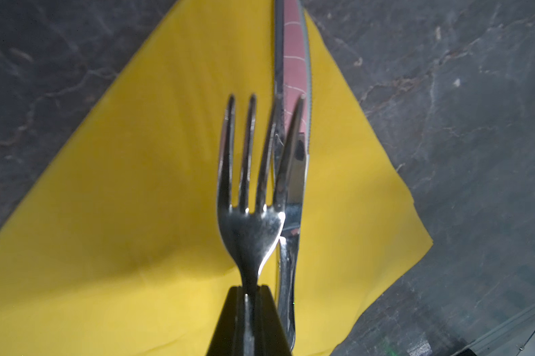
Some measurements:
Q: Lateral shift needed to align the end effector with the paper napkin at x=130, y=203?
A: Left 4.0 cm.
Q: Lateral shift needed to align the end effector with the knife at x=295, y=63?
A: Right 1.7 cm.
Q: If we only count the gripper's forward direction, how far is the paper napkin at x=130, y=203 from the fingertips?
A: ~0.5 cm.
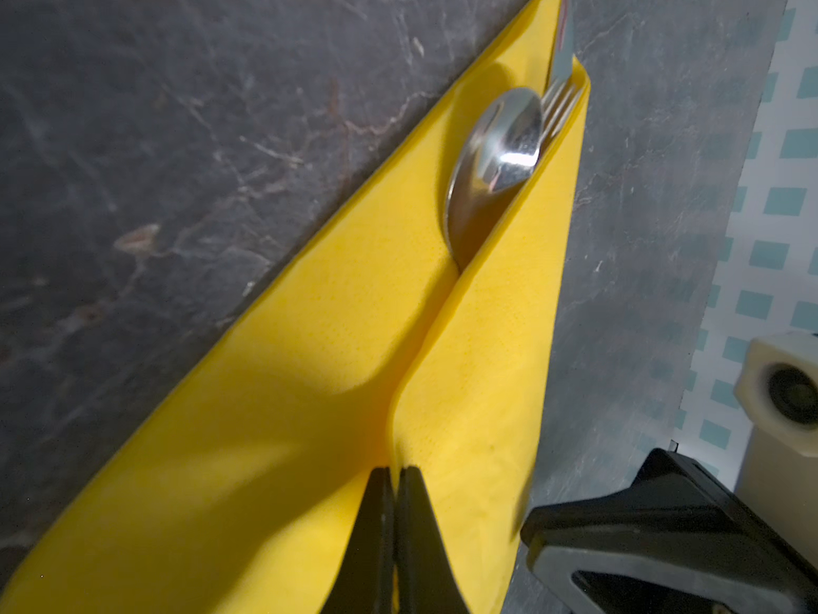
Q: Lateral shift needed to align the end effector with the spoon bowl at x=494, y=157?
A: Right 2.9 cm.
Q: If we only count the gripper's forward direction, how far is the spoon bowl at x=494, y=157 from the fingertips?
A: ~3.9 cm.
